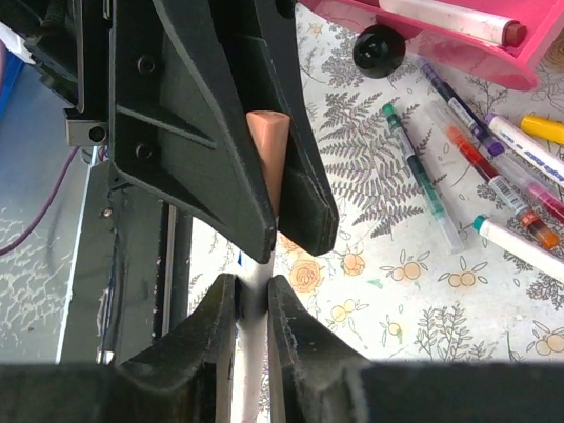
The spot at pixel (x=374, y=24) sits 10.9 in from the camera.
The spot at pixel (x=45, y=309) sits 19.2 in from the camera.
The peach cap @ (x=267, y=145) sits 4.9 in from the camera.
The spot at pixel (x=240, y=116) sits 4.9 in from the camera.
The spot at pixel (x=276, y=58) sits 5.5 in from the camera.
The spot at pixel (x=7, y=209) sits 24.2 in from the camera.
